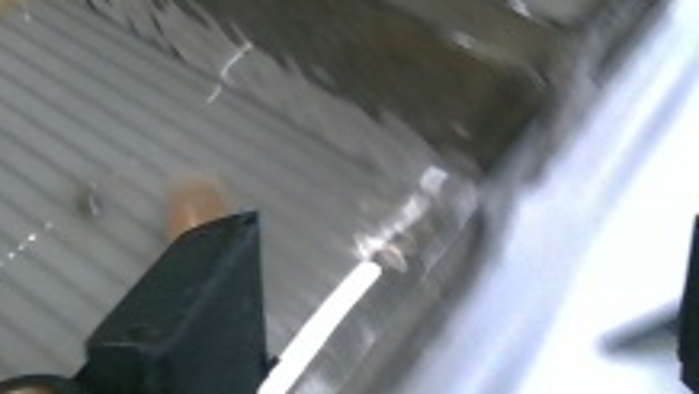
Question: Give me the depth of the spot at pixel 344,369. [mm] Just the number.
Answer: 142

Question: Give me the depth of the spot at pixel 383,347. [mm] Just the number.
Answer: 165

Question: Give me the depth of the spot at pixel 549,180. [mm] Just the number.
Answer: 261

